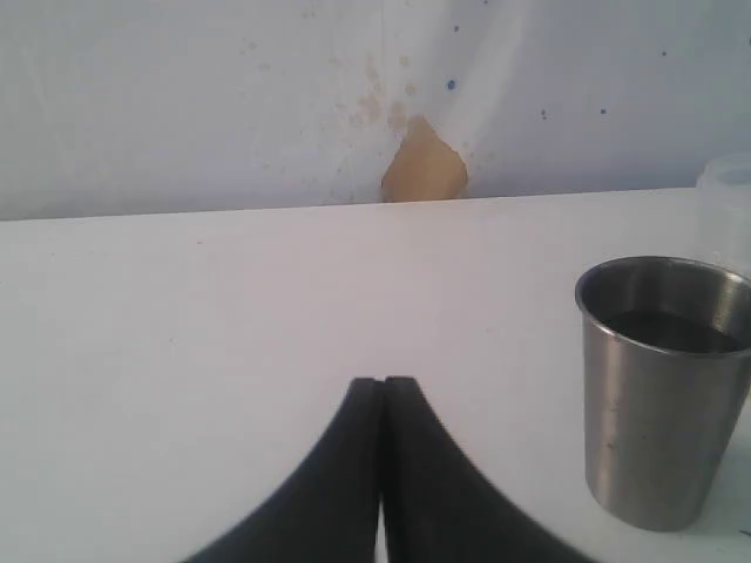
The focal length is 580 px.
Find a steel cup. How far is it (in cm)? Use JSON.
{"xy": [663, 388], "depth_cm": 25.2}
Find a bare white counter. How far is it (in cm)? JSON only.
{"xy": [236, 305], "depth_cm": 52.1}
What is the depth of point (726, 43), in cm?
66.1
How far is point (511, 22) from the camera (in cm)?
65.5
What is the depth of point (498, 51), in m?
0.669
